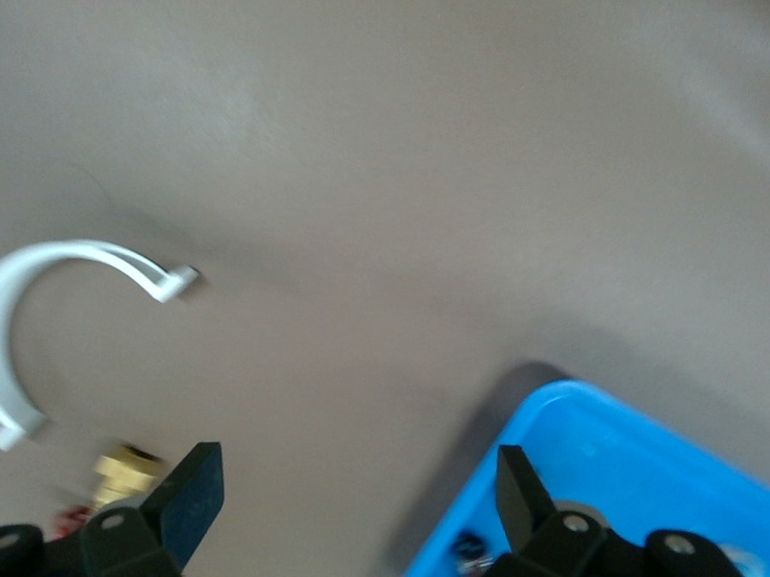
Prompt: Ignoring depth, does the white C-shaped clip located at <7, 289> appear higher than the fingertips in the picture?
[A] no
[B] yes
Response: B

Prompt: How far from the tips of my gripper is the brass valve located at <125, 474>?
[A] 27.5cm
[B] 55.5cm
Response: A

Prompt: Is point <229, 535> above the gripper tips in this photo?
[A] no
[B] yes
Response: A

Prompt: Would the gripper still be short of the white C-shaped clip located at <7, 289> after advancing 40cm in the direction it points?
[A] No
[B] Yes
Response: A

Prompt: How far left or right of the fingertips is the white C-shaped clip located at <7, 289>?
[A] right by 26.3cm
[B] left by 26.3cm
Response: B

